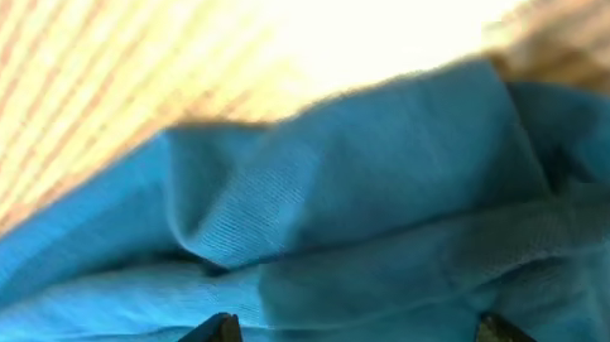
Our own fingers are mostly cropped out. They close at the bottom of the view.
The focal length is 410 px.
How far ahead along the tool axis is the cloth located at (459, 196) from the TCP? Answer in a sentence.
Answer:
Depth-wise, along the approach, the cloth located at (459, 196) lies in front of the fingers by 0.028 m.
